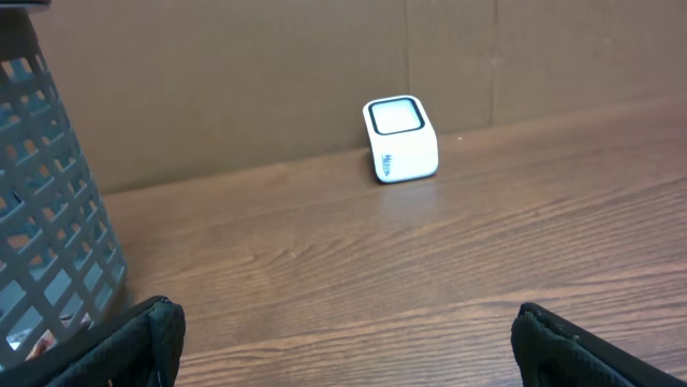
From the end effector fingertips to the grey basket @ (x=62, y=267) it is 26 centimeters.
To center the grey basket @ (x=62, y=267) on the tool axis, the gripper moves 21 centimeters left and 9 centimeters down.
